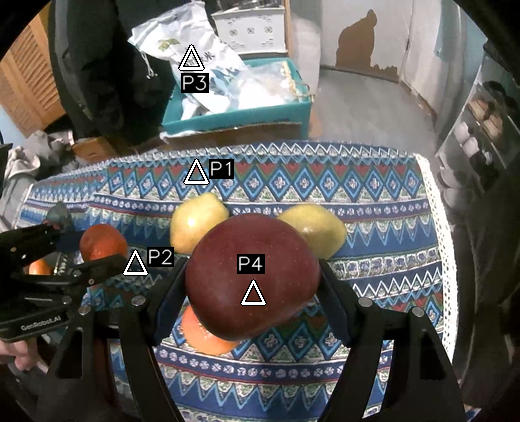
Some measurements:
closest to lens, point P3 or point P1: point P1
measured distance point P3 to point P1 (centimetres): 34.3
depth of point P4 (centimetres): 7.9
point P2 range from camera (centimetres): 25.2
